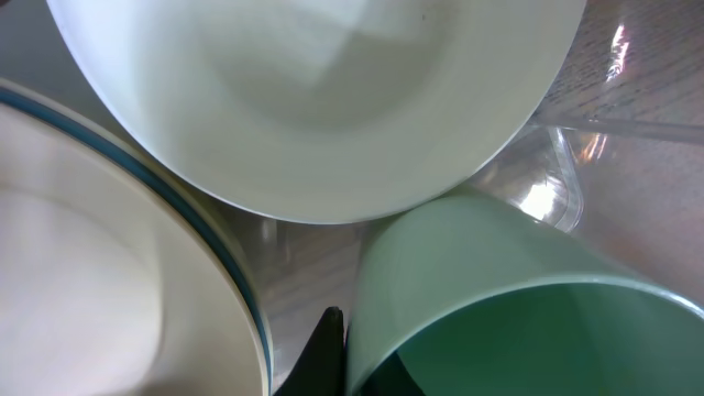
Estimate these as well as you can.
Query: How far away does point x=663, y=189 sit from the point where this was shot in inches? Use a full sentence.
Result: The distance between the lens and point x=663, y=189 is 7.9 inches.
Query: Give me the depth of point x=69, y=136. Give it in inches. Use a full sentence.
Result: The distance between the lens and point x=69, y=136 is 3.3 inches.
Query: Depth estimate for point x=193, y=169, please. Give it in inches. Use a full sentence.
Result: Relative to the camera, point x=193, y=169 sits at a depth of 3.8 inches.
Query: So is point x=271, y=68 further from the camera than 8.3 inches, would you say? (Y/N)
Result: N.
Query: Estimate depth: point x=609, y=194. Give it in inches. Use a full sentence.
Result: From where the picture was taken, point x=609, y=194 is about 7.7 inches away.
